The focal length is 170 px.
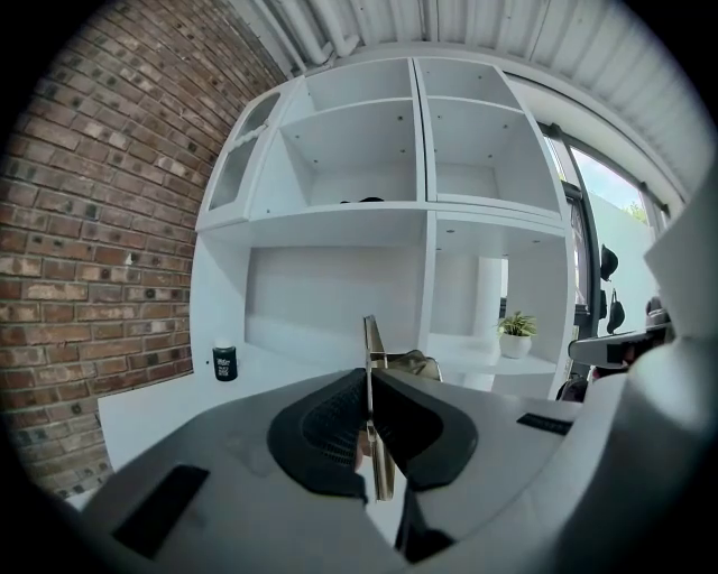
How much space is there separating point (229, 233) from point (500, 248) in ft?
2.465

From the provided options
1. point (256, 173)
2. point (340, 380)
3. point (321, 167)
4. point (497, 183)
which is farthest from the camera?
point (321, 167)

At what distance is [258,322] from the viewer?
2.291 ft

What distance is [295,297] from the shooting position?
0.652 meters

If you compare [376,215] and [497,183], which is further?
[497,183]

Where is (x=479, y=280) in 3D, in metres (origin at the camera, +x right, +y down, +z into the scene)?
(0.390, -0.017, 0.499)

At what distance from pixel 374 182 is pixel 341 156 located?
0.145 metres

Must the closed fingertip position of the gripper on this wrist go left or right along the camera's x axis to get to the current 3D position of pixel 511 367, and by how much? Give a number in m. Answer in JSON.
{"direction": "right", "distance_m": 0.227}

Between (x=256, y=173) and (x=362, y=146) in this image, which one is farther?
(x=362, y=146)

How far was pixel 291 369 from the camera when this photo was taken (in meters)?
0.592

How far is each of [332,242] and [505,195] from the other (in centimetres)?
54.9

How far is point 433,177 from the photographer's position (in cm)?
25.0

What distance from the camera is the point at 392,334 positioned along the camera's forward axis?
562 mm

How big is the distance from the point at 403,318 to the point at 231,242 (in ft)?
2.263

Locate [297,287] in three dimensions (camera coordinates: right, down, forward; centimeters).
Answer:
(-25.6, 0.6, 65.0)

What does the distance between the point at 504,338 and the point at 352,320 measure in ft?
1.488

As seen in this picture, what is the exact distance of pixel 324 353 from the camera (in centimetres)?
61.6

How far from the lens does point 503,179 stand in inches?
14.77

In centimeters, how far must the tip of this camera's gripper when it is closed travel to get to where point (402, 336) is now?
47.7

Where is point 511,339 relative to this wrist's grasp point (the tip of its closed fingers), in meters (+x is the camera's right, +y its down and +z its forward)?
(0.254, 0.041, 0.126)

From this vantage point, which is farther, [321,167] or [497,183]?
[321,167]

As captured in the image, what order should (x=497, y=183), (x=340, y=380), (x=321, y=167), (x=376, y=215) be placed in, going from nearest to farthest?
(x=340, y=380) → (x=376, y=215) → (x=497, y=183) → (x=321, y=167)

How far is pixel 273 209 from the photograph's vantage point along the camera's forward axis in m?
0.418

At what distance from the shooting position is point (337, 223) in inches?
13.83

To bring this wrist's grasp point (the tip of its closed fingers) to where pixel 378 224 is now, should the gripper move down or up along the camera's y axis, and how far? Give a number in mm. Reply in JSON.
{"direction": "up", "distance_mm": 179}

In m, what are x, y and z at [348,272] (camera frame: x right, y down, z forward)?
(-0.050, -0.047, 0.602)

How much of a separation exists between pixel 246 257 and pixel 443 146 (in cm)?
81.8
